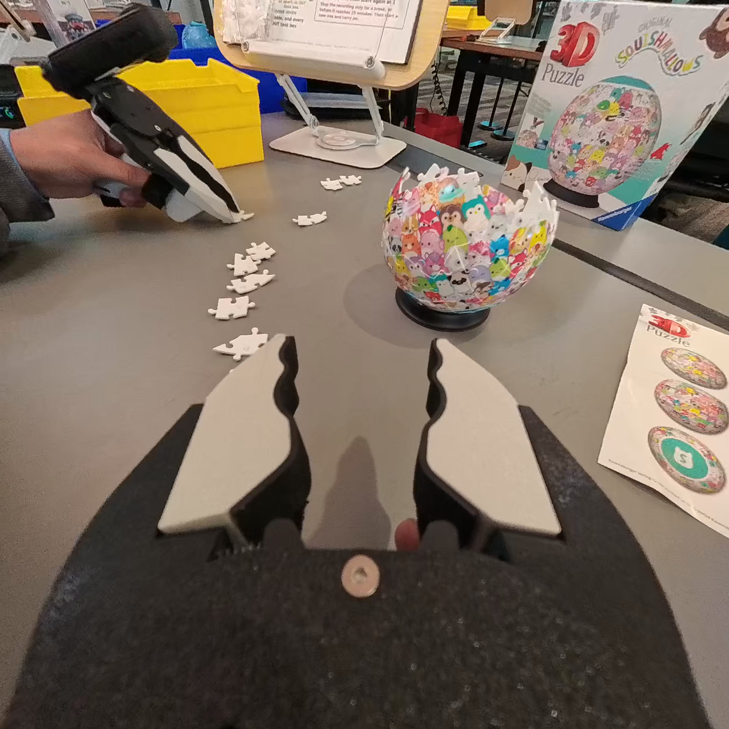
### How far back from the leaflet at [678, 414] is the yellow bin at [220, 106] along the optical axis?
About 209 millimetres.

### Where along the depth axis is the ball at [468, 241], counting from the camera?
About 193 millimetres.

### What's the distance to the box at [616, 110] from the camera position?
About 354 millimetres.

